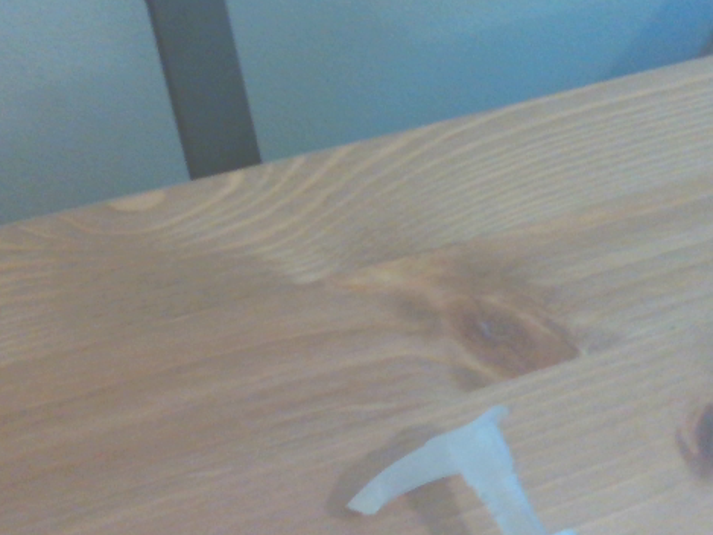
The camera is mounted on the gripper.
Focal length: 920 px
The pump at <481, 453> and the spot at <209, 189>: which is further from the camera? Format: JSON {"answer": "spot at <209, 189>"}
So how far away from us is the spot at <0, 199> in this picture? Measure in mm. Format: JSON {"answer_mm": 690}
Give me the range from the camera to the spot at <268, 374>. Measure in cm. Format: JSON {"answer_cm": 24.1}
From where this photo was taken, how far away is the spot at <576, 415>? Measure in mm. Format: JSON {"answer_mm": 246}
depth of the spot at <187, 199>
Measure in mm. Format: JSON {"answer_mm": 265}
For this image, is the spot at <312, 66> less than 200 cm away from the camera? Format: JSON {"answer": true}
